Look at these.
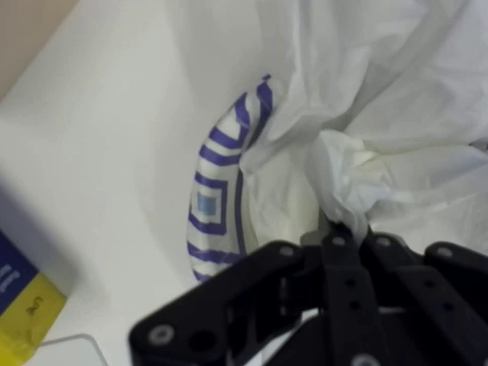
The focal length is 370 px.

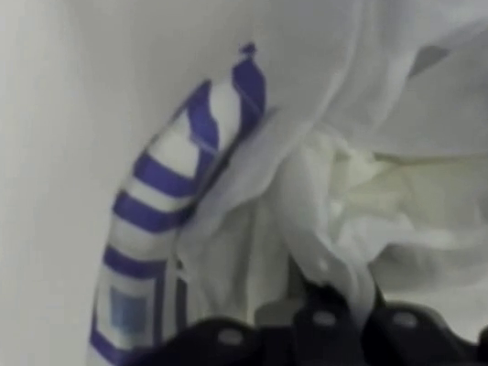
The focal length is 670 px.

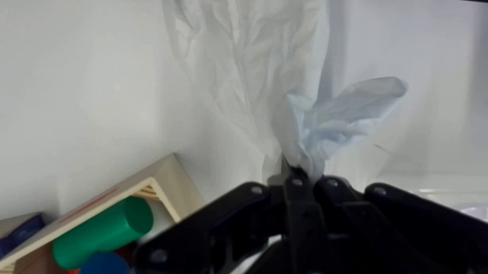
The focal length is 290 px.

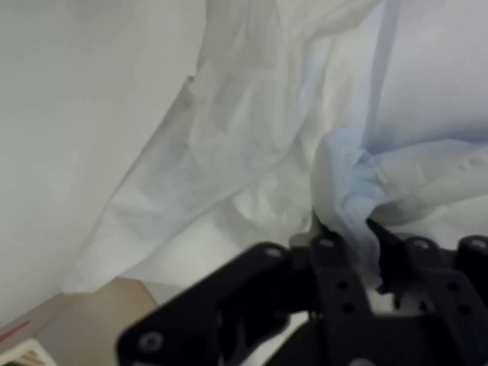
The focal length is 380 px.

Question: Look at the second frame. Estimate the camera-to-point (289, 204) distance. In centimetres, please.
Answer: 15 cm, roughly.

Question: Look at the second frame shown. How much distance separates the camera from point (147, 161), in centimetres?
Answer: Depth: 15 cm.

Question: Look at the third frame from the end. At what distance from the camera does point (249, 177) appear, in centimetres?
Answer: The depth is 15 cm.

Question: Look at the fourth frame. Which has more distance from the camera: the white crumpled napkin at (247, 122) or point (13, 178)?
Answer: My answer is point (13, 178).

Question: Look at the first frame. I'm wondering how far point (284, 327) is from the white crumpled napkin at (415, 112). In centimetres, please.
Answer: Close to 10 cm.

